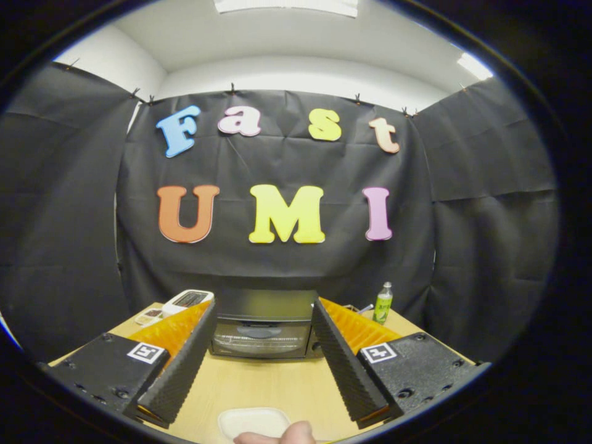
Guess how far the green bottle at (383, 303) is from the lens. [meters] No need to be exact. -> It's 0.63 m away.
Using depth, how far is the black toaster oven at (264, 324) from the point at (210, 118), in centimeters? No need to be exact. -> ~112 cm
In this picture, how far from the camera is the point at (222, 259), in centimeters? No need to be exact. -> It's about 82 cm away.
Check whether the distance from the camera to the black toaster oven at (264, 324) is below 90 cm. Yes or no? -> Yes
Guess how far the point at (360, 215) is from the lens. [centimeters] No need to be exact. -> I'd estimate 94 cm.
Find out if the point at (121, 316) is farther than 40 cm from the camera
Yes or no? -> Yes
